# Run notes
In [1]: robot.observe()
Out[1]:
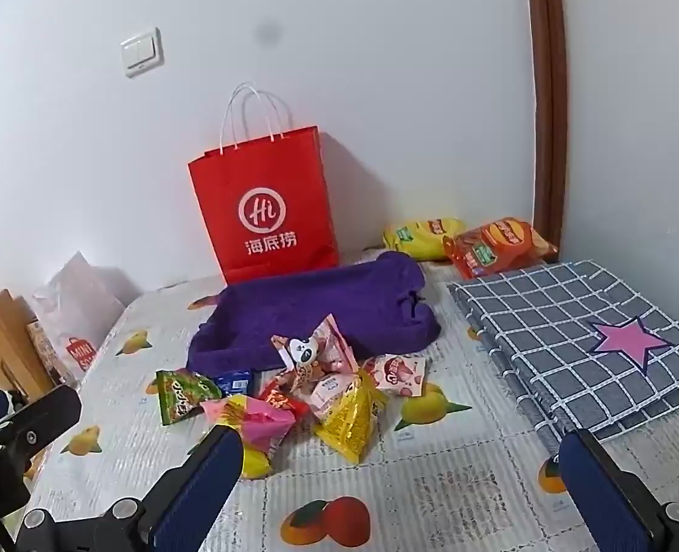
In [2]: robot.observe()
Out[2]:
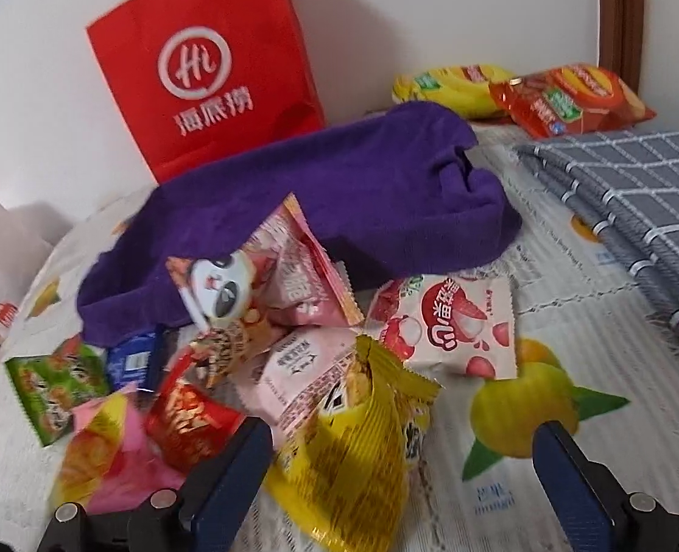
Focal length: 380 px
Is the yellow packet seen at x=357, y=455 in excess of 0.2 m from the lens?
no
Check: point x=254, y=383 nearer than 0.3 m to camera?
yes
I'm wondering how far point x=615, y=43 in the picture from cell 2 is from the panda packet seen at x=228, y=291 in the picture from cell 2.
0.64 m
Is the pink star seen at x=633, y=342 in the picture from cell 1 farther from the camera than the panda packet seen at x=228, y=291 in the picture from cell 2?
yes
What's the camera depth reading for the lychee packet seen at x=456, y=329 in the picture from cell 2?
0.18 m
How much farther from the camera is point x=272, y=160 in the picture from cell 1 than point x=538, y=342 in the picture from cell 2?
0.44 m
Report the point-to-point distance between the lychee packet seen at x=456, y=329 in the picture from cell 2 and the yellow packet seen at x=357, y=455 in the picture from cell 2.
0.09 m
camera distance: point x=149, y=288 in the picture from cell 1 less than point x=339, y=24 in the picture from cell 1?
no
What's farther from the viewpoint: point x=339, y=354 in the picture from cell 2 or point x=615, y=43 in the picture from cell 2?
point x=615, y=43 in the picture from cell 2
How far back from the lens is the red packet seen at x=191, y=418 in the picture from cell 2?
0.17 m
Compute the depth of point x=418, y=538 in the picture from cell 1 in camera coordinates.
0.25 m
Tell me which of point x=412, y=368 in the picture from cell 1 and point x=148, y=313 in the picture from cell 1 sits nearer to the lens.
point x=412, y=368 in the picture from cell 1
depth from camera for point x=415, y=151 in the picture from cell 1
0.72 m
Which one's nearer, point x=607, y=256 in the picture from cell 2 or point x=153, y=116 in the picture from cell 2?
point x=607, y=256 in the picture from cell 2
